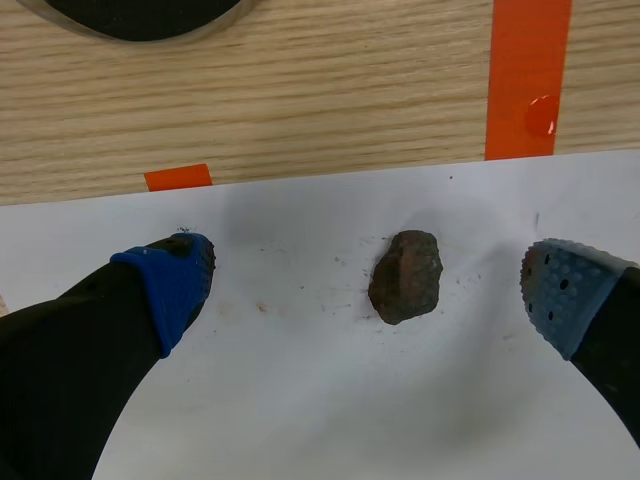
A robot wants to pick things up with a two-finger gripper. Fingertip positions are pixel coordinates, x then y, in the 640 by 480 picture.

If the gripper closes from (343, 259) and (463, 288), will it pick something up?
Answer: Yes

